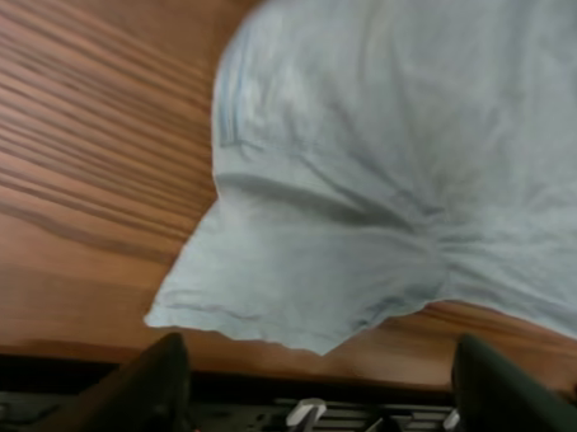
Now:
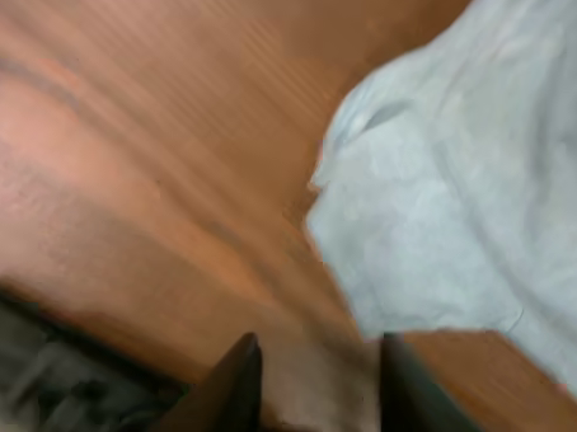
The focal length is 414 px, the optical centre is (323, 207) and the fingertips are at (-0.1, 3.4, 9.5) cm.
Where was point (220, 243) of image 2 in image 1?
[131, 259]
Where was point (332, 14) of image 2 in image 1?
out of view
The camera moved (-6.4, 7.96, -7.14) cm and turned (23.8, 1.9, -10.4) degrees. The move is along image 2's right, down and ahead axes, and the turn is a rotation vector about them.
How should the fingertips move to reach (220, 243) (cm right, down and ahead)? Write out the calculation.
Same point in image 1: (131, 259)
Lens distortion: small
Corrected for the turn = (131, 259) rotated by (-23.8, -1.9, 10.4) degrees = (62, 411)
Parallax in y = 411 − 243 = 168 px
Pixels from centre = 411 − 207 = 204 px
Depth = (focal length × move down − pixels from centre × move ahead) ÷ parallax = (414 × 7.96 − 204 × (-7.14)) ÷ 168 = (3295.44 − (-1456.56)) ÷ 168 = 4752 ÷ 168 = 28.3 cm
Right of the camera = (x − centre x) × depth ÷ focal length = (220 − 323) × 28.3 ÷ 414 = -7.0 cm
Down from the camera = (y − centre y) × depth ÷ focal length = (243 − 207) × 28.3 ÷ 414 = 2.5 cm
From the fingertips = (right, down, depth) − fingertips = (-7.0, 2.5, 28.3) − (-0.1, 3.4, 9.5) = (-6.9, -0.9, 18.8) cm
Between the fingers? no
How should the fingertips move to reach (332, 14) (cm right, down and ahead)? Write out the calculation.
Same point in image 1: out of view, so can't triangulate
Depth by eye ≈ 25.5 cm
Right of the camera = (x − centre x) × depth ÷ focal length = (332 − 323) × 25.5 ÷ 414 = 0.6 cm
Down from the camera = (y − centre y) × depth ÷ focal length = (14 − 207) × 25.5 ÷ 414 = -11.9 cm
From the fingertips = (right, down, depth) − fingertips = (0.6, -11.9, 25.5) − (-0.1, 3.4, 9.5) = (0.7, -15.3, 16.0) cm
Between the fingers? no
